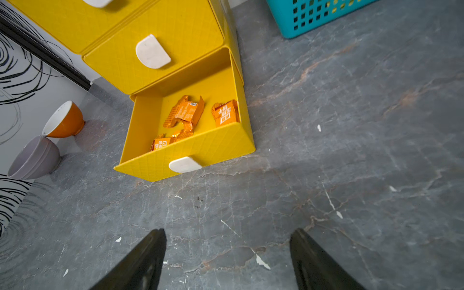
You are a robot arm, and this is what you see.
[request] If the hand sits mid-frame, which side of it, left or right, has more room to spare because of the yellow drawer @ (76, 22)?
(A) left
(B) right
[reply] B
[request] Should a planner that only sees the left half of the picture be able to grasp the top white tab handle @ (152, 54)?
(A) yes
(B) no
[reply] A
